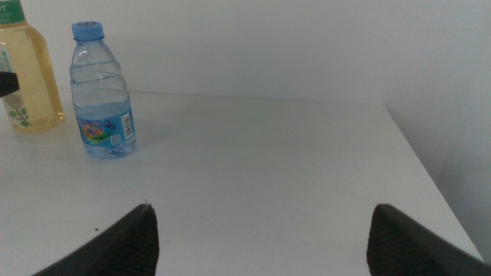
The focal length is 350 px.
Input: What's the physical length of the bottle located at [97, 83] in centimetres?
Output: I make the bottle located at [97, 83] about 16.4 cm.
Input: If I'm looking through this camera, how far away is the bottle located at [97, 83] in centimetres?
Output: Looks like 39.9 cm.
